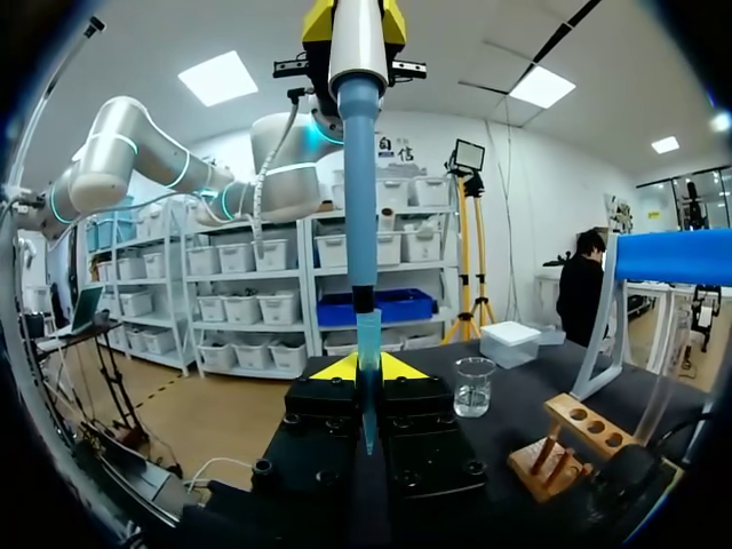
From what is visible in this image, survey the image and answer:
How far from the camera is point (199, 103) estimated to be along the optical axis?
150.7 centimetres

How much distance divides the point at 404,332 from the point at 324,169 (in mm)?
1731

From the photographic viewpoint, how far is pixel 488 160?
230.8cm

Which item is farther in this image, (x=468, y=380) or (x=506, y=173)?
(x=506, y=173)

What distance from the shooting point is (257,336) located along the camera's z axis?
206.7 cm

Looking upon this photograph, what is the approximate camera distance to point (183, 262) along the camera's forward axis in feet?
5.481

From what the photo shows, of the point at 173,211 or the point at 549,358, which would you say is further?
the point at 173,211

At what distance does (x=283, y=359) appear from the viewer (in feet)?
5.862

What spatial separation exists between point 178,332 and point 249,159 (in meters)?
1.995

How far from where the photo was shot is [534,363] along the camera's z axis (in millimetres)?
412

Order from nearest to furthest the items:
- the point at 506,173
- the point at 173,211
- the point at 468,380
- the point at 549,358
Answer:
1. the point at 468,380
2. the point at 549,358
3. the point at 173,211
4. the point at 506,173

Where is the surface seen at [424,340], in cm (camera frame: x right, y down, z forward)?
(47.1, 63.4, 199.8)

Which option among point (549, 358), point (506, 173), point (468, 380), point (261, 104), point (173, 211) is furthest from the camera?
point (506, 173)

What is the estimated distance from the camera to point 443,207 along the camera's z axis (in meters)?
1.756

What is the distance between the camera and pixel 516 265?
2.334 metres

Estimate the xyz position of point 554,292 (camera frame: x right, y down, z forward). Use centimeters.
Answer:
(220.4, 30.0, 227.9)

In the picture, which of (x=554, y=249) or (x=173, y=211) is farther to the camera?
(x=554, y=249)

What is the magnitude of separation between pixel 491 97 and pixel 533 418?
2.766 metres

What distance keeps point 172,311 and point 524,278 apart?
3659mm

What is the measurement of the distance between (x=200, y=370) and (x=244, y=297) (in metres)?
0.952

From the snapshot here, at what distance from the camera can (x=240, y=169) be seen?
2191 millimetres

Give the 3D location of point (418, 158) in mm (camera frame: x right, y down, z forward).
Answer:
(486, -1116, 2271)

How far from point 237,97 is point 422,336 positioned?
9.477 ft
